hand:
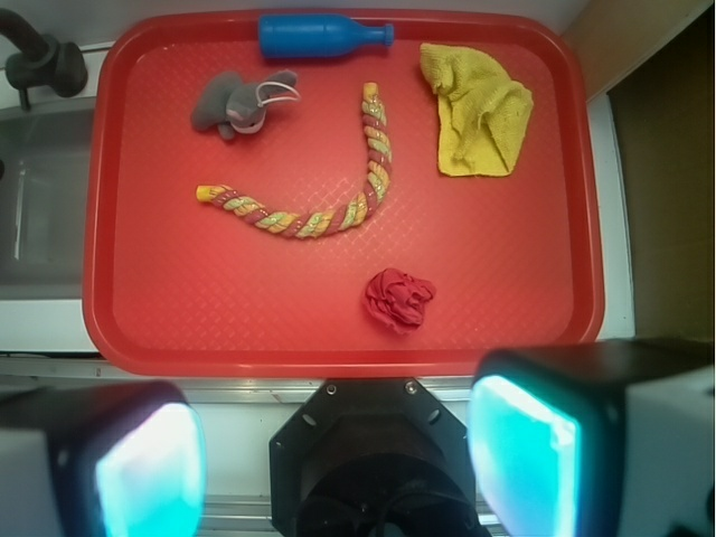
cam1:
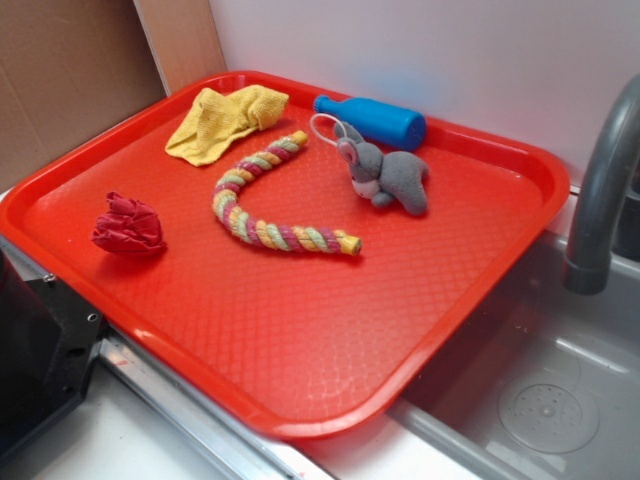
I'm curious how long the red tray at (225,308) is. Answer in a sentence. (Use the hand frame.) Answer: I'd put the red tray at (225,308) at 40.2 cm.
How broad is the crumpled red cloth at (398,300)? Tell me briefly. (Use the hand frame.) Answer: 4.5 cm
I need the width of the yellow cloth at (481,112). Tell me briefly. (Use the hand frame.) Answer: Something like 7.1 cm.
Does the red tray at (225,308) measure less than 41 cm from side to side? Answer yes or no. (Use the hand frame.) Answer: yes
